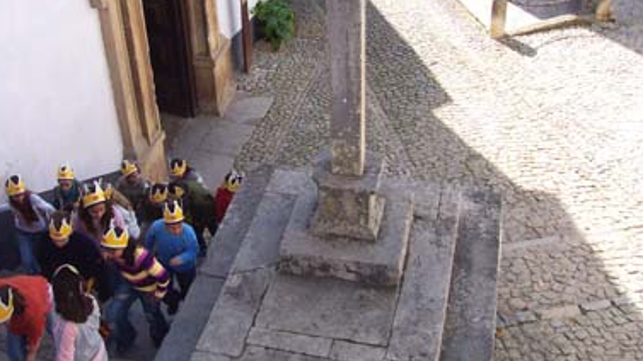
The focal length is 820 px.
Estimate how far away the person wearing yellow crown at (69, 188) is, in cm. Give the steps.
Edge pixels: (70, 166), (60, 210)
Actual size ≈ 35.8 cm
Size in pixels = √((70 − 60)² + (210 − 166)²) = 45 px
Depth = focal length × actual size ÷ size in pixels = 820 × 35.8 ÷ 45 = 652.4 cm
